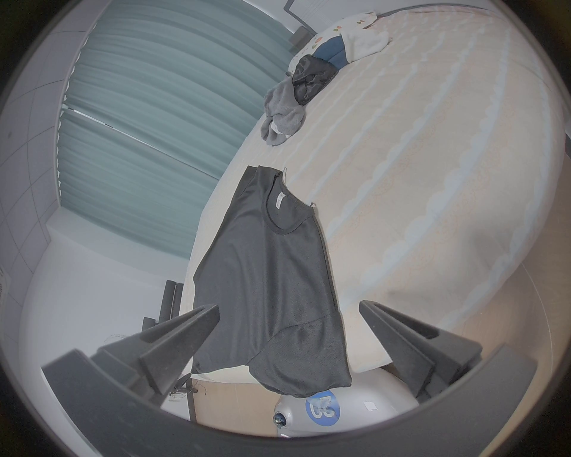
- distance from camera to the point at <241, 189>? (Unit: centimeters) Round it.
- Around 47 centimeters
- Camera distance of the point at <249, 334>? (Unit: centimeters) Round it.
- Around 22 centimeters
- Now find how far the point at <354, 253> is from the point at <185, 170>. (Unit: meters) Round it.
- Around 1.91 meters
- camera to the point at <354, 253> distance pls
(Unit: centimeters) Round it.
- Around 15 centimeters
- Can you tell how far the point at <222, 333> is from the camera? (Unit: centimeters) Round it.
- Around 29 centimeters
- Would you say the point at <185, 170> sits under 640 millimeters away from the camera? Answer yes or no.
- No
